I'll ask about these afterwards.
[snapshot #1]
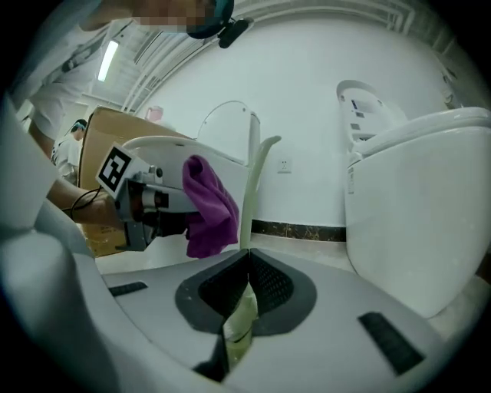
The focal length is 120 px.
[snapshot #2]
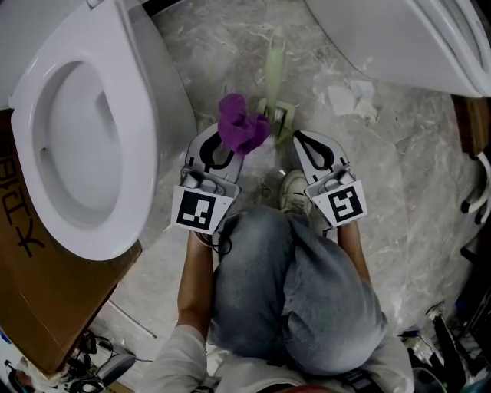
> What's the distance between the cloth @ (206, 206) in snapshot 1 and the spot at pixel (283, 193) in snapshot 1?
~626 millimeters.
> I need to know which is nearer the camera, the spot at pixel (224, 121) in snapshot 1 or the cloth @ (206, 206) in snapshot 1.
The cloth @ (206, 206) in snapshot 1.
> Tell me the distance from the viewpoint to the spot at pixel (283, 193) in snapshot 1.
~703 millimeters.
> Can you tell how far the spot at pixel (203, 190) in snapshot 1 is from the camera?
~149 millimeters.
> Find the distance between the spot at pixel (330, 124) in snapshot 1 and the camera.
~557 millimeters.
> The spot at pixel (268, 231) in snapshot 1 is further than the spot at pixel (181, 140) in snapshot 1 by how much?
~519 millimeters.
